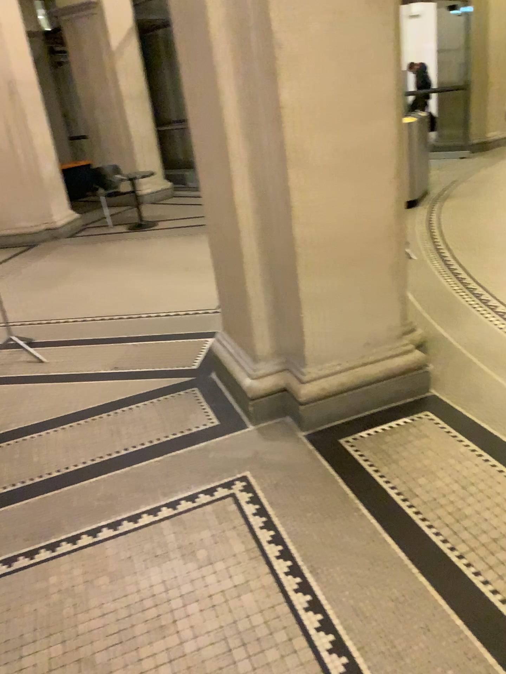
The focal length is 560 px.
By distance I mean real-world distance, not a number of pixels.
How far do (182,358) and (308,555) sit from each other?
192 cm

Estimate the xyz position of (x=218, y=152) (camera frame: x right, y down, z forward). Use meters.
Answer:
(-0.15, -0.82, 2.59)

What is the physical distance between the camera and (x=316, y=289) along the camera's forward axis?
2553 mm

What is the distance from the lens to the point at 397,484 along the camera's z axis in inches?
88.0

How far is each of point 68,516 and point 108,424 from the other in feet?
2.39

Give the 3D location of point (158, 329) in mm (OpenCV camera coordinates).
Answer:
(-702, -4, 4195)

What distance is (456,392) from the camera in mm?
2793

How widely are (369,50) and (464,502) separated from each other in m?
1.80

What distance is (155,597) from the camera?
6.17 feet

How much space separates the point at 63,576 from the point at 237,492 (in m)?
0.72

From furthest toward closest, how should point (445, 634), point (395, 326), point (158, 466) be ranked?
1. point (395, 326)
2. point (158, 466)
3. point (445, 634)

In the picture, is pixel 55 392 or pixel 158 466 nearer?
pixel 158 466

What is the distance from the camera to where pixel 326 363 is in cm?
269

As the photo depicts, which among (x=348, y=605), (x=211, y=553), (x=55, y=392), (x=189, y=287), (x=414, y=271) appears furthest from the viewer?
(x=189, y=287)

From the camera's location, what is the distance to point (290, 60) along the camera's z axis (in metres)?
2.16

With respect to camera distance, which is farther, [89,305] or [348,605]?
[89,305]

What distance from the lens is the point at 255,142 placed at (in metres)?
2.39

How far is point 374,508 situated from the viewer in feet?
6.99

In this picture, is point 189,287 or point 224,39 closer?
point 224,39

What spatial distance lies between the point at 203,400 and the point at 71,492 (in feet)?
2.86

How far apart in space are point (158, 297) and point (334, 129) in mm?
2814

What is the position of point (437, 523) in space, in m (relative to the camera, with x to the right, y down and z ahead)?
(0.67, 0.70, 2.01)

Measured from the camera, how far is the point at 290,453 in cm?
253
